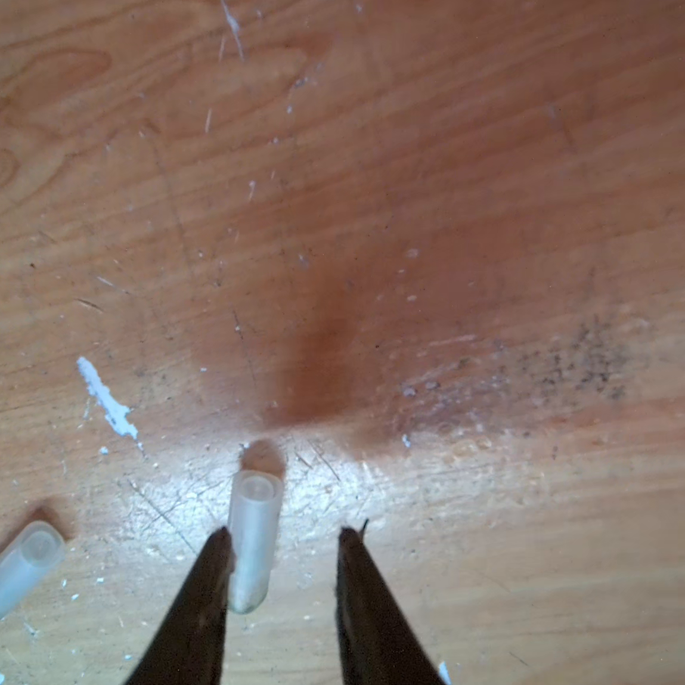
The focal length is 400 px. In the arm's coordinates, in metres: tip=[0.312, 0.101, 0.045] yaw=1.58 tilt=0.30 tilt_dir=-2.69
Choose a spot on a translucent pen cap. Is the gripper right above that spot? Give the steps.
Translucent pen cap: at (258, 489)
Going straight down, the gripper lands at: (291, 478)
Error right in the picture ≈ -0.009 m
Error up in the picture ≈ 0.000 m
Picture right, in the arm's axes = (cos(yaw), sin(yaw)) = (cos(1.58), sin(1.58)) = (-0.009, 1.000)
Picture up, in the arm's axes = (-sin(yaw), cos(yaw)) = (-1.000, -0.009)
Move = error right * picture right + error up * picture up = -0.009 * (-0.009, 1.000) + 0.000 * (-1.000, -0.009) = (0.000, -0.009) m
New position = tip + move = (0.312, 0.101) + (0.000, -0.009) = (0.312, 0.092) m
Length of the move = sqrt(0.000^2 + (-0.009)^2) = 0.009 m
Lined up (within 0.02 m)? 0.009 < 0.02, so yes
